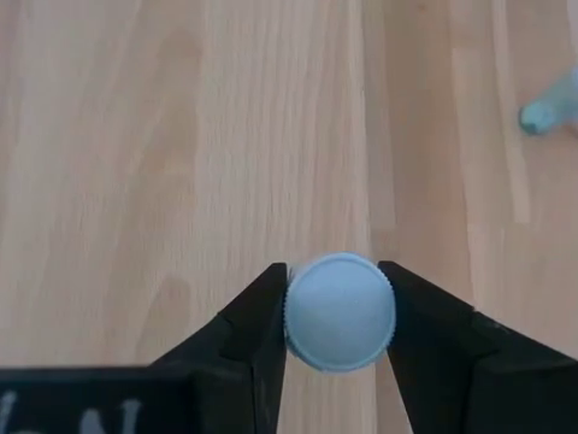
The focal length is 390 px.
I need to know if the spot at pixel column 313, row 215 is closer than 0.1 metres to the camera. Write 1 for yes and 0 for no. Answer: 0
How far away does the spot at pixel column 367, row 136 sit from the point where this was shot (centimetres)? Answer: about 26.1 centimetres
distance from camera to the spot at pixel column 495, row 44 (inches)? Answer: about 10.9 inches
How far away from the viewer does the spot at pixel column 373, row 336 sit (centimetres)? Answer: about 8.4 centimetres
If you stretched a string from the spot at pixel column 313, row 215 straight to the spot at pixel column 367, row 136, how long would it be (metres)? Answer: about 0.088 metres
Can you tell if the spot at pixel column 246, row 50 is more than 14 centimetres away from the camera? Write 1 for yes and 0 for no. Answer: 1
